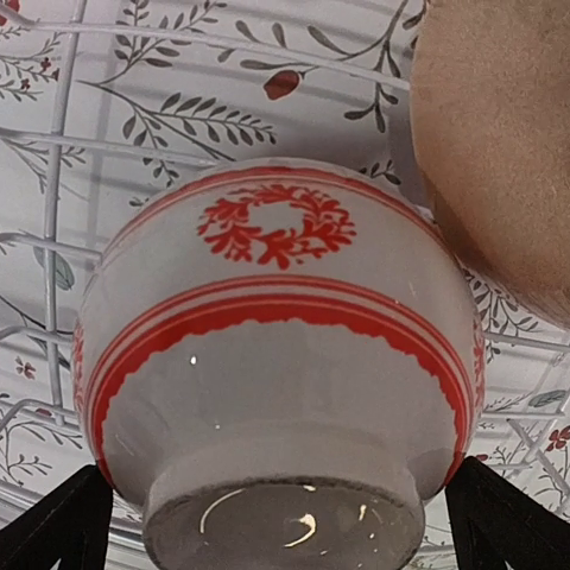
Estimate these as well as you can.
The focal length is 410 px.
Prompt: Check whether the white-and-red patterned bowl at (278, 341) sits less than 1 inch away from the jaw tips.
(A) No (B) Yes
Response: (A)

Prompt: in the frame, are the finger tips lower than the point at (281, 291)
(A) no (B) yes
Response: (B)

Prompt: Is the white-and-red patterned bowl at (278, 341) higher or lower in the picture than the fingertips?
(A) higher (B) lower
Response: (A)

